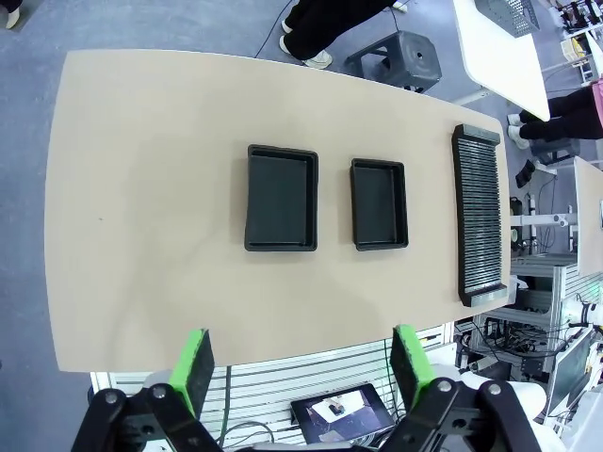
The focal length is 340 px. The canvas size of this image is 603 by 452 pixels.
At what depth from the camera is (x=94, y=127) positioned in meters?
0.501

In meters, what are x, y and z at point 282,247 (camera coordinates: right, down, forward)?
(-0.036, 0.030, 0.615)

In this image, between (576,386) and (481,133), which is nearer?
(481,133)

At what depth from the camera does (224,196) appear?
598mm

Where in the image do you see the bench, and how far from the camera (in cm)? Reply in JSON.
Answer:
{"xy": [142, 188], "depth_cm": 54.0}

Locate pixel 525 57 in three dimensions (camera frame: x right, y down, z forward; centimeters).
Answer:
(93.9, -72.6, 107.3)

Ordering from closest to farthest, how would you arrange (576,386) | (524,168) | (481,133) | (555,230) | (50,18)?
1. (481,133)
2. (50,18)
3. (576,386)
4. (524,168)
5. (555,230)

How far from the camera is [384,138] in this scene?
0.739 meters

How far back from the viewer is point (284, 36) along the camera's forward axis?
154.6 centimetres

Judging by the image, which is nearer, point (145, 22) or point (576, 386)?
point (145, 22)

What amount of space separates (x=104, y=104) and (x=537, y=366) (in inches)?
83.88

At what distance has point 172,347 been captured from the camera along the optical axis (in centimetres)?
55.6

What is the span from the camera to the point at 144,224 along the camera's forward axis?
542mm

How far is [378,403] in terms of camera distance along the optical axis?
32.40 inches

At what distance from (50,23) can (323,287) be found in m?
1.731

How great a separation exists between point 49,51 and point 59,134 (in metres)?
1.176

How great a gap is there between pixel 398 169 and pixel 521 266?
150.0cm

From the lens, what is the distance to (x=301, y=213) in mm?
656
